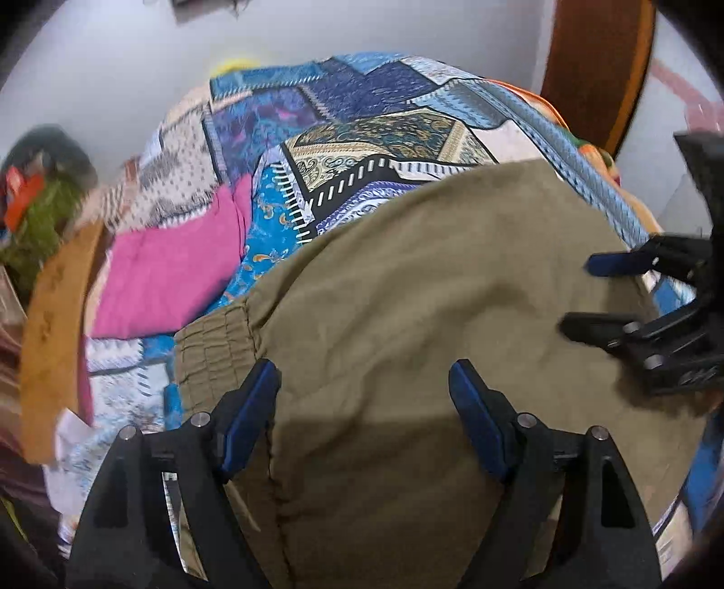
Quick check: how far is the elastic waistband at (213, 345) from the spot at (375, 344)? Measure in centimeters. 7.6 cm
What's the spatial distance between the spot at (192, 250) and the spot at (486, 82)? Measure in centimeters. 55.4 cm
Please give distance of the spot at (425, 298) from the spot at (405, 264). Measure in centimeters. 2.2 cm
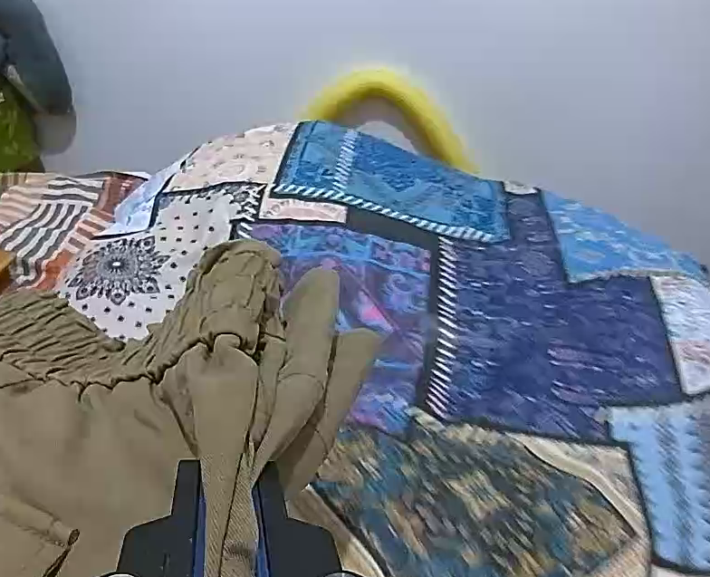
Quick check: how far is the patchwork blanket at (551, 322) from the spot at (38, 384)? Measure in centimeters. 40.3 cm
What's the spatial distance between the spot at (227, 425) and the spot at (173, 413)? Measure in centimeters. 5.4 cm
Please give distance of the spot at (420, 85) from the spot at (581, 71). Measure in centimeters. 40.5 cm
